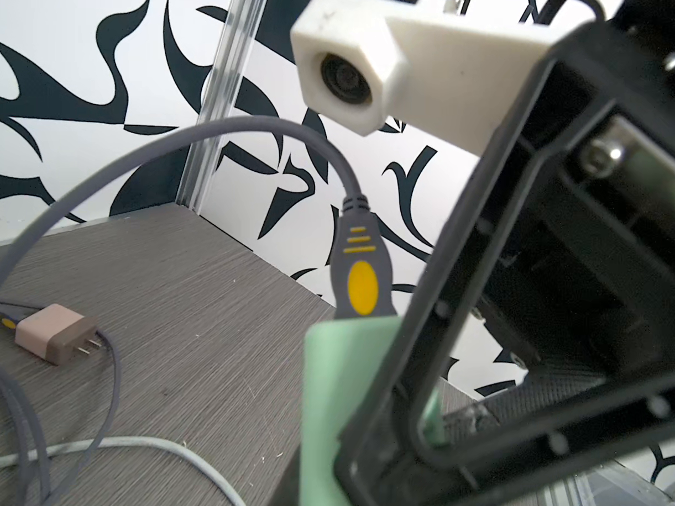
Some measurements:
**Could you estimate how far pixel [168, 360] is from the camera?**
42.9 centimeters

**Could you estimate how far pixel [504, 166] is from the camera?**
6.1 centimeters

**distance camera pixel [162, 82]**
59.4 centimeters

**What's the distance to pixel [39, 83] from the camera position?**
45.0 centimeters

**In the actual world, pixel [331, 97] is how far from pixel [39, 83]?**
48.3 centimeters

**How much is the distance from pixel [162, 82] to pixel [26, 125]?**
19.4 centimeters

**Estimate the camera's range to pixel [331, 97].**
12.2 centimeters

**Give the depth of pixel [127, 354] relative to the camera.**
41.2 centimeters

